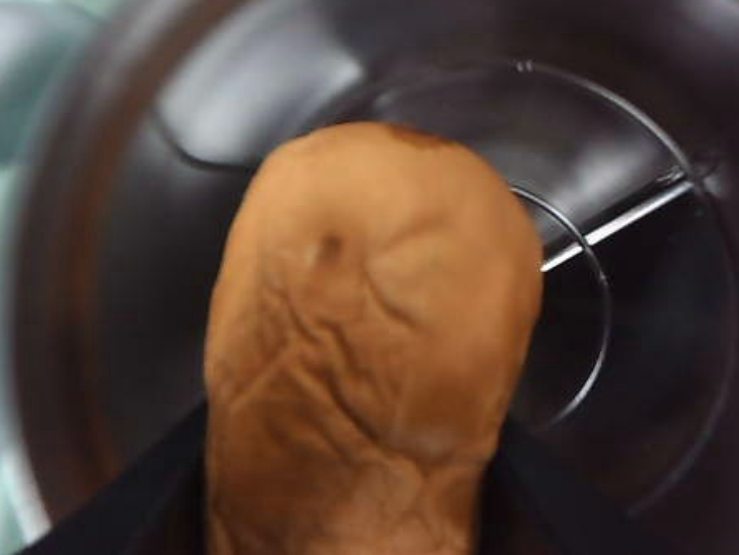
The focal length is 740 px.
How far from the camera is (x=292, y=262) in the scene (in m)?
0.09

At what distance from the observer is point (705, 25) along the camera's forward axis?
0.13 metres

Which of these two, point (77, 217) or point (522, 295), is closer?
point (522, 295)

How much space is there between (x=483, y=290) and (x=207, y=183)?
7.7 centimetres

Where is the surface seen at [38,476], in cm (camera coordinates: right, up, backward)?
(-5.8, -3.5, -13.0)

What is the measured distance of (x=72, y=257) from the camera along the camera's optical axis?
13.3cm

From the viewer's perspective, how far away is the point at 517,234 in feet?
0.31

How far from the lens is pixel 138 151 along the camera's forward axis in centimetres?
13.7

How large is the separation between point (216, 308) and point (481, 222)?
0.119 feet

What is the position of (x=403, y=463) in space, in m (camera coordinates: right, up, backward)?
(0.004, -0.022, -0.091)

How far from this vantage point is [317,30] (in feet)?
0.46

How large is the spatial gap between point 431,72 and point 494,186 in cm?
7.1

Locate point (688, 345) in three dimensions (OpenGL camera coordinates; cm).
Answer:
(7.0, -1.5, -16.9)

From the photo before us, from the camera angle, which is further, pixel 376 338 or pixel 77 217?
pixel 77 217

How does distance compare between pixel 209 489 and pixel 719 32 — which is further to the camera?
pixel 719 32

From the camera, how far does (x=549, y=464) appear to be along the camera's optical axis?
9.7cm

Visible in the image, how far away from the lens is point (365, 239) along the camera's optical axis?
9.0 cm

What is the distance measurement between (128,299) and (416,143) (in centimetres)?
7.5

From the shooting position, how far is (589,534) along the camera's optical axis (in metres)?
0.08

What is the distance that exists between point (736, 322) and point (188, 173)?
0.391 feet

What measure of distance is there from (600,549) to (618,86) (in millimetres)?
102
